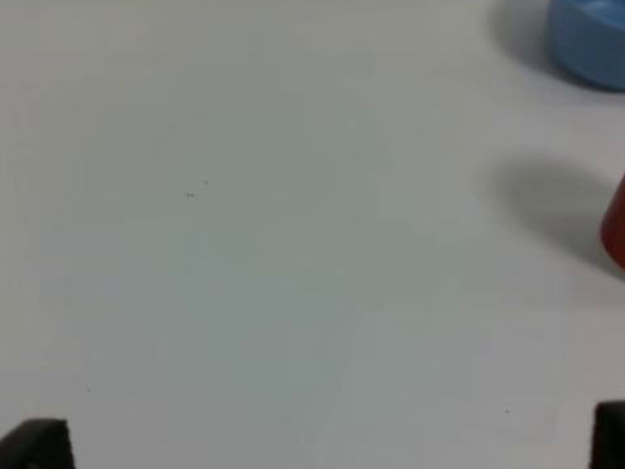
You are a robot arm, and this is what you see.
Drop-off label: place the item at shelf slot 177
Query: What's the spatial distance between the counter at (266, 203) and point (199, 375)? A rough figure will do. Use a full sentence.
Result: Between the counter at (266, 203) and point (199, 375), the distance is 12cm.
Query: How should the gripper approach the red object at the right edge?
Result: Move right to see it fully first
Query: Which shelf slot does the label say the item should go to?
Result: Slot 177
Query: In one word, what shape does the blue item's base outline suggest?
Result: Round
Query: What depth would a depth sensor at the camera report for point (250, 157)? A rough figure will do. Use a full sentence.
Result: Along the camera's viewing axis, point (250, 157) is 51cm out.
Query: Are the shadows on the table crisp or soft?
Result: Soft and blurry
